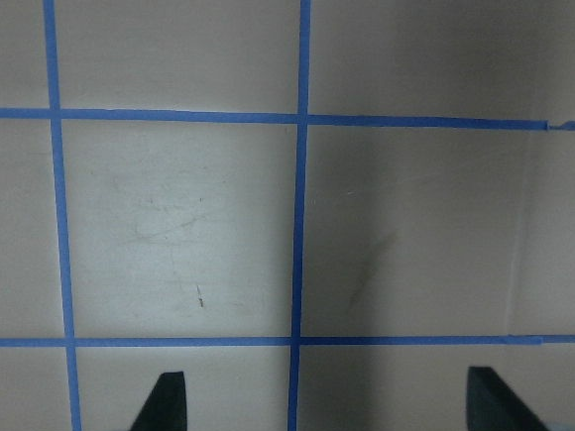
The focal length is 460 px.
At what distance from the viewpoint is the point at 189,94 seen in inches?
17.80

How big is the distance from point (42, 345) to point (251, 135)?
31.8cm

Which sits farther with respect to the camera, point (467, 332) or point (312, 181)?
point (467, 332)

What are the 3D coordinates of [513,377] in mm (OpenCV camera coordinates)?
(262, 189, 534)

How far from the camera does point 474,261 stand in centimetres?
50.3

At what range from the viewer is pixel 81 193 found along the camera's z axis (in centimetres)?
46.5

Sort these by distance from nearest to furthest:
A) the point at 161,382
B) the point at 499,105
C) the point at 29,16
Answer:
the point at 161,382
the point at 29,16
the point at 499,105

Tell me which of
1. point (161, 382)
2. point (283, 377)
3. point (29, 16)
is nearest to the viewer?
point (161, 382)

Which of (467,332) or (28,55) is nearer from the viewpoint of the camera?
(28,55)

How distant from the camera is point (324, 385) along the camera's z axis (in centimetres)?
52.2

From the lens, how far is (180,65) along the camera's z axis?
0.446 meters

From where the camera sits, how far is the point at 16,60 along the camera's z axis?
0.437m

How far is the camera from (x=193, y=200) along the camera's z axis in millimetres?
473

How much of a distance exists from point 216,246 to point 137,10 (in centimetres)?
24.2

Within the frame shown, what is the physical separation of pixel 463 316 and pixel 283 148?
0.276 metres

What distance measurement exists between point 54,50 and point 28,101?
0.183ft

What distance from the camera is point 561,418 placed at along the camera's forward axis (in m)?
0.548

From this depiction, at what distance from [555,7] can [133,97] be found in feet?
1.403

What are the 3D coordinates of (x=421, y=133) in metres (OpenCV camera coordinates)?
(0.138, -0.085, 0.473)

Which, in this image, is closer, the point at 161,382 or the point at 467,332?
the point at 161,382

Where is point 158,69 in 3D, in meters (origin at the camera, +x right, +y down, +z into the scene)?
(-0.125, -0.141, 0.446)

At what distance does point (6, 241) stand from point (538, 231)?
0.562m

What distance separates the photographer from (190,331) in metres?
0.500
